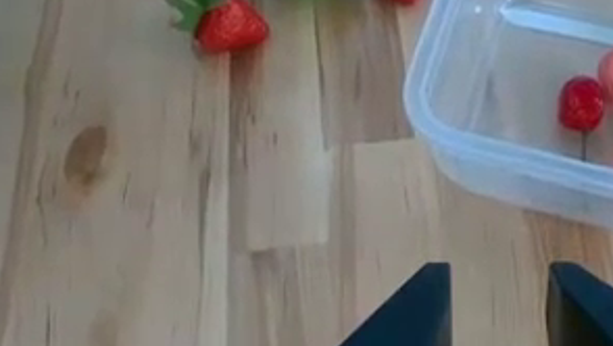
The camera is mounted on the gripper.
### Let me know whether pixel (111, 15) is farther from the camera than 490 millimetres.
no

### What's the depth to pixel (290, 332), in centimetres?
roughly 28 centimetres

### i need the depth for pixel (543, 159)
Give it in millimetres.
roughly 240 millimetres

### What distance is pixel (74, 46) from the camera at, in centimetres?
roughly 37 centimetres

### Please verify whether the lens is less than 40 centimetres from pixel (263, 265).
yes

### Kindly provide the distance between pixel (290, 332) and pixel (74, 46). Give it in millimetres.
roughly 191 millimetres

